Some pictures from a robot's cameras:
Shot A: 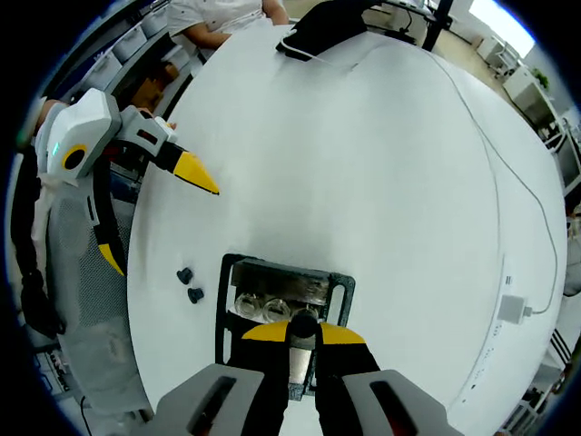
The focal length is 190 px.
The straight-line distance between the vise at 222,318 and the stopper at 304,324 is 11 cm.
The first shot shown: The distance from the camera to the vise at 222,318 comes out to 18 cm.
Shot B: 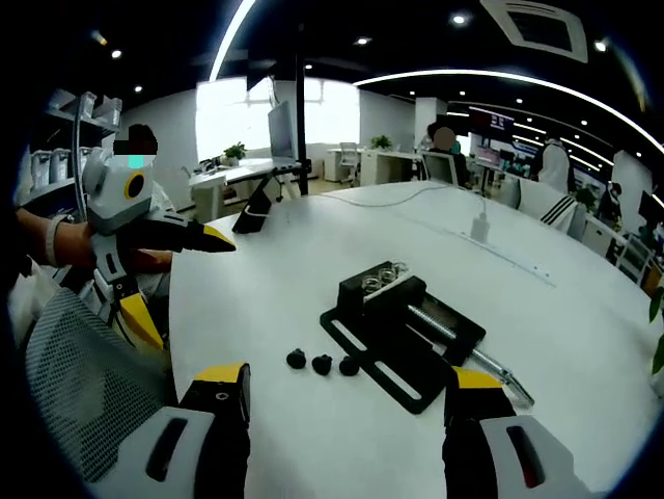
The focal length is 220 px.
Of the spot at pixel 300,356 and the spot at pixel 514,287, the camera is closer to the spot at pixel 300,356.
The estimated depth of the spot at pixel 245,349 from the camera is 21 cm.
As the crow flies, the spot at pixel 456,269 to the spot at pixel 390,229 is 18 cm.
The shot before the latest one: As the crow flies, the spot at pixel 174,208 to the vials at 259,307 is 17 cm.
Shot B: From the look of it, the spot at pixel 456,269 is 34 cm from the camera.
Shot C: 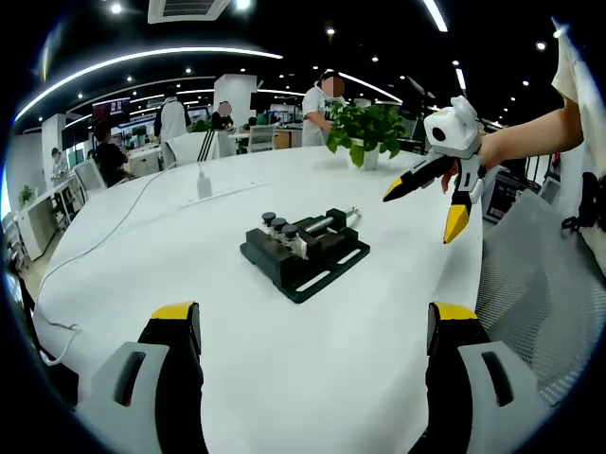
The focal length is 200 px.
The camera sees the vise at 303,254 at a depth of 23 cm.
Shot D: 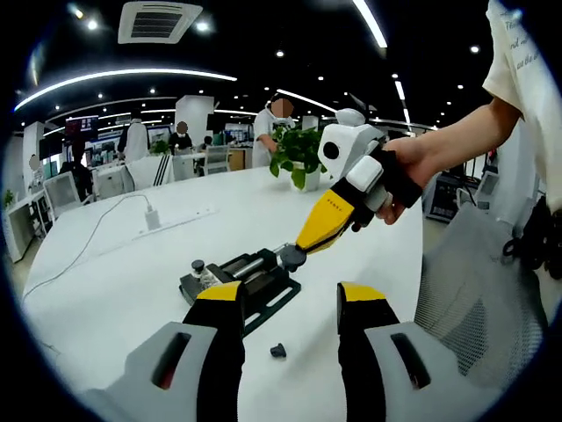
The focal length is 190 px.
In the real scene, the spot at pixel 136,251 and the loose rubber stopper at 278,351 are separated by 38 cm, point to point.
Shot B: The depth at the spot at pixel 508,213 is 69 cm.
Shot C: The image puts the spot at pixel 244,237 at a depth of 32 cm.
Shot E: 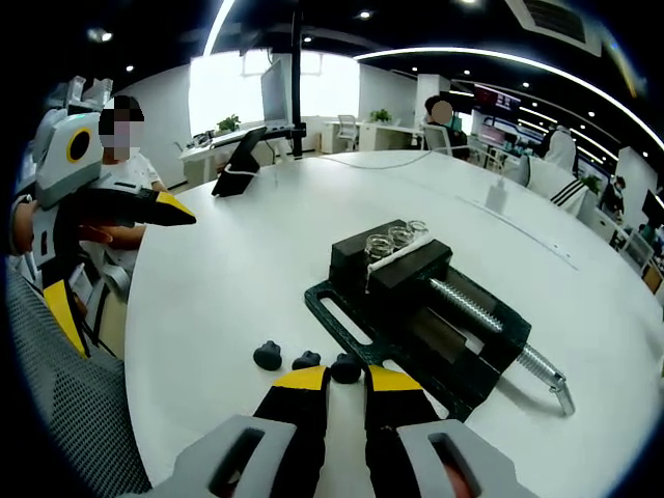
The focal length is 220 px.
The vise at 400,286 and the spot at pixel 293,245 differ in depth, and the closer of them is the vise at 400,286.
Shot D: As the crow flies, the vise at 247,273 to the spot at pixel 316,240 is 17 cm.
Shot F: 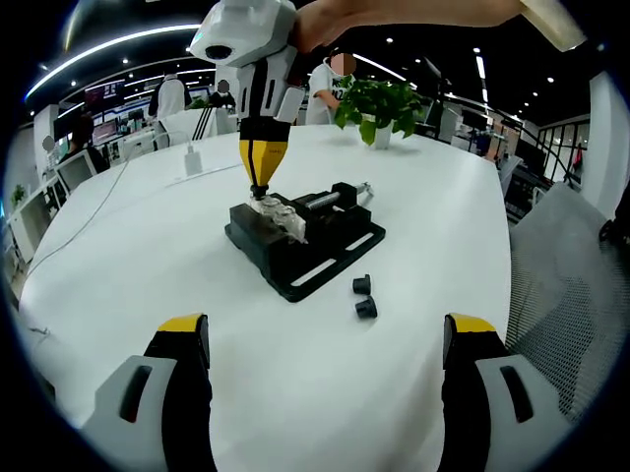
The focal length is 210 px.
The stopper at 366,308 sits 15 cm from the camera.
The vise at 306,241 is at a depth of 19 cm.
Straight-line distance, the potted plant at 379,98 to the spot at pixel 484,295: 69 cm.
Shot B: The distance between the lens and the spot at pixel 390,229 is 48 cm.
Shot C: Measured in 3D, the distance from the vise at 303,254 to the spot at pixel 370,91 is 653 cm.
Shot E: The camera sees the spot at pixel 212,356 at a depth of 13 cm.
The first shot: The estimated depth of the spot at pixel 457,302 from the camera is 17 cm.
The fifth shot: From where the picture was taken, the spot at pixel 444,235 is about 27 cm away.
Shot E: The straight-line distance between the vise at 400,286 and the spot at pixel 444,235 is 18 cm.
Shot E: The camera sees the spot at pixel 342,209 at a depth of 32 cm.
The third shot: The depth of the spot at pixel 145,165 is 185 cm.
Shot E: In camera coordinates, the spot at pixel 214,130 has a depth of 254 cm.
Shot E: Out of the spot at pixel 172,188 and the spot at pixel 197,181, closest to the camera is the spot at pixel 197,181.
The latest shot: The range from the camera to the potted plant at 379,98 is 61 cm.
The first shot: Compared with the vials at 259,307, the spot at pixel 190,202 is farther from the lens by 7 cm.
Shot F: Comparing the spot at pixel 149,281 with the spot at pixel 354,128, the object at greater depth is the spot at pixel 354,128.
